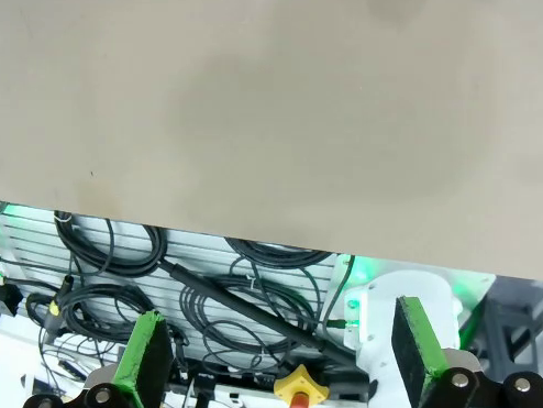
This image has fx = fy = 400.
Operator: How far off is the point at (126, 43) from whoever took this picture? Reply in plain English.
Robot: I'd say 9.4 in.
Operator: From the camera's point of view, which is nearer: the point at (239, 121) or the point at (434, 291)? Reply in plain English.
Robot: The point at (239, 121) is closer.
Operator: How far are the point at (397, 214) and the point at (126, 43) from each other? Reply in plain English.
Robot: The distance is about 9.2 in.
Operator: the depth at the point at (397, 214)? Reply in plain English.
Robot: About 11.9 in from the camera.
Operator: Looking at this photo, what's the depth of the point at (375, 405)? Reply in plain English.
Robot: 17.0 in.
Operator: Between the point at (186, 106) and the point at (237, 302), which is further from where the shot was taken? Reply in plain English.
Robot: The point at (237, 302), it's more distant.
